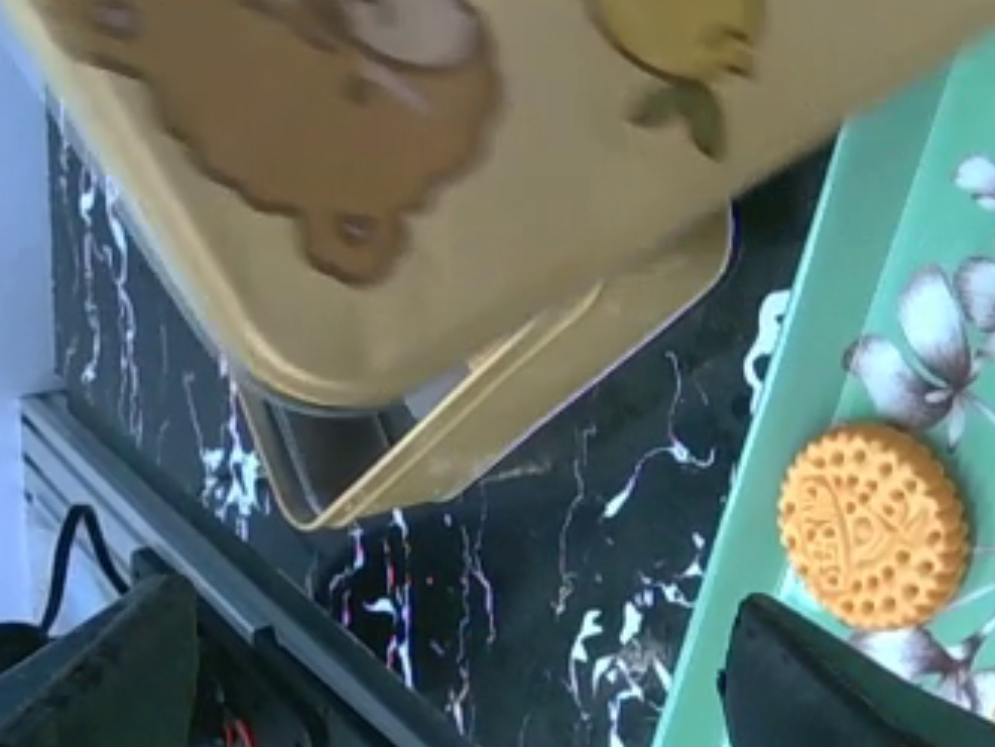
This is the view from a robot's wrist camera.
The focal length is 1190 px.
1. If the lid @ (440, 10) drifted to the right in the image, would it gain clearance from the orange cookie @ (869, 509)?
No.
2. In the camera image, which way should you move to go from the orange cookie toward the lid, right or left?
Left.
